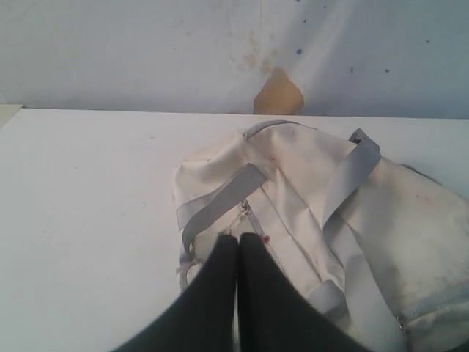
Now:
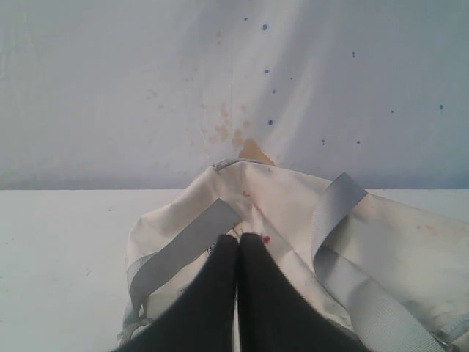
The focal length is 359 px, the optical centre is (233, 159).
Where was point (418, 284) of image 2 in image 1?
[403, 252]
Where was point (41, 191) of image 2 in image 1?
[88, 113]
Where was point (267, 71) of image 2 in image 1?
[298, 0]
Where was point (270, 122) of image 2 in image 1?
[299, 51]
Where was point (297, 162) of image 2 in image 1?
[323, 89]
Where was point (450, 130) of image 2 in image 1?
out of view
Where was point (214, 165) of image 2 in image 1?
[244, 134]
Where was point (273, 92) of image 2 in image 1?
[304, 21]
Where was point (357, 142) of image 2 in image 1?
[386, 71]
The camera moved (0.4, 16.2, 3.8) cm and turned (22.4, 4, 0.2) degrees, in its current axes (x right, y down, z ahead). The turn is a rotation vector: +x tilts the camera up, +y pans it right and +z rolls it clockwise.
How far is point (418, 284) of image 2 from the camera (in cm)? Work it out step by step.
Match in image 1: (403, 252)
Lens distortion: small
Corrected for the turn = (403, 252) rotated by (-22.4, -4, -0.2) degrees = (405, 421)
Parallax in y = 421 - 284 = 137 px
Pixels from centre = 421 - 159 = 262 px
Depth = (focal length × move down - pixels from centre × move ahead) / parallax = (359 × 16.2 - 262 × 3.8) / 137 = (5815.8 - 995.6) / 137 = 4820.2 / 137 = 35.2 cm
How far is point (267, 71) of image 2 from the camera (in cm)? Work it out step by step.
Match in image 1: (298, 0)
Lens distortion: small
Corrected for the turn = (298, 0) rotated by (-22.4, -4, -0.2) degrees = (267, 150)
Parallax in y = 150 - 71 = 79 px
Pixels from centre = 150 - 159 = -9 px
Depth = (focal length × move down - pixels from centre × move ahead) / parallax = (359 × 16.2 - (-9) × 3.8) / 79 = (5815.8 - (-34.2)) / 79 = 5850 / 79 = 74.1 cm
